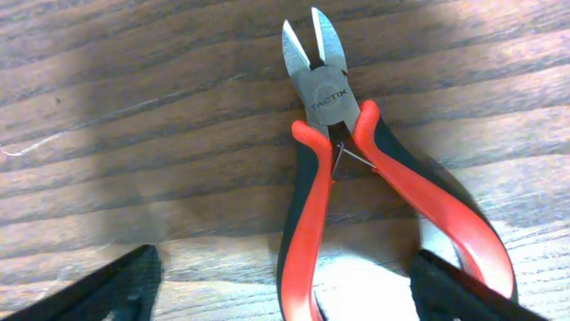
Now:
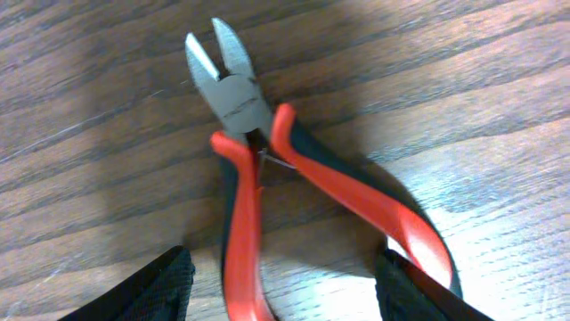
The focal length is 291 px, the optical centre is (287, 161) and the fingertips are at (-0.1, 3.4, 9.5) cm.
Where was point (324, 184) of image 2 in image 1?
[401, 183]
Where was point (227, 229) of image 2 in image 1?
[296, 217]
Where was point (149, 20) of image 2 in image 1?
[242, 4]
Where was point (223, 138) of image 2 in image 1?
[306, 128]
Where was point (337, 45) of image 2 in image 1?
[424, 48]
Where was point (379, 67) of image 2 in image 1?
[464, 74]
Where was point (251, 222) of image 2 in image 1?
[322, 212]
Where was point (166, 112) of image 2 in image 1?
[245, 96]
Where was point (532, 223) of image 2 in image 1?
out of view
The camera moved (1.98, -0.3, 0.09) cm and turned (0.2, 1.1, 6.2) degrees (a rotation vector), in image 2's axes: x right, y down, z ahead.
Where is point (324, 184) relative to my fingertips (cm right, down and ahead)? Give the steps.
Same point in image 1: (401, 183)
Lens distortion: small
With the camera's turn undone = (401, 183) rotated by (-0.2, -1.1, -6.2) degrees = (396, 172)
Disparity in x = 396 - 324 = 72 px
Pixels from centre = 396 - 287 = 109 px
Depth = (focal length × move right - pixels from centre × move ahead) / disparity = (291 × 1.98 - 109 × 0.09) / 72 = (576.18 - 9.81) / 72 = 566.37 / 72 = 7.9 cm
Right of the camera = (x - centre x) × depth / focal length = (324 - 287) × 7.9 / 291 = 1.0 cm
Down from the camera = (y - centre y) × depth / focal length = (184 - 161) × 7.9 / 291 = 0.6 cm
From the fingertips = (right, down, depth) - fingertips = (1.0, 0.6, 7.9) - (-0.1, 3.4, 9.5) = (1.1, -2.8, -1.6) cm
Between the fingers? no
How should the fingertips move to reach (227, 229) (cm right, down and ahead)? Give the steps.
Same point in image 1: (296, 217)
Lens distortion: small
With the camera's turn undone = (296, 217) rotated by (-0.2, -1.1, -6.2) degrees = (296, 217)
Disparity in x = 296 - 227 = 69 px
Pixels from centre = 296 - 287 = 9 px
Depth = (focal length × move right - pixels from centre × move ahead) / disparity = (291 × 1.98 - 9 × 0.09) / 69 = (576.18 - 0.81) / 69 = 575.37 / 69 = 8.3 cm
Right of the camera = (x - centre x) × depth / focal length = (227 - 287) × 8.3 / 291 = -1.7 cm
Down from the camera = (y - centre y) × depth / focal length = (229 - 161) × 8.3 / 291 = 1.9 cm
From the fingertips = (right, down, depth) - fingertips = (-1.7, 1.9, 8.3) - (-0.1, 3.4, 9.5) = (-1.6, -1.5, -1.2) cm
Between the fingers? maybe
